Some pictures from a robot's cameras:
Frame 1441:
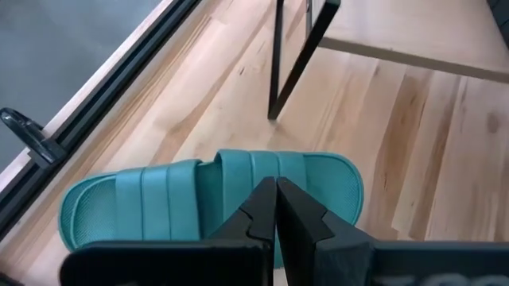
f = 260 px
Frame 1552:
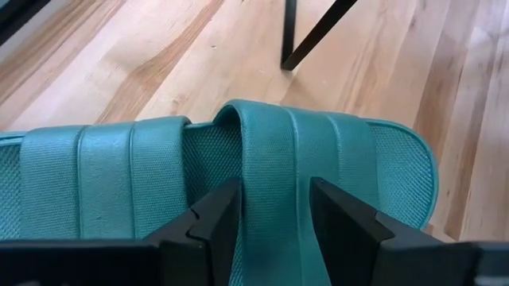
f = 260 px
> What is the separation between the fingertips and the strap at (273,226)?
0.6 inches
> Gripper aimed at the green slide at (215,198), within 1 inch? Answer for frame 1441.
nope
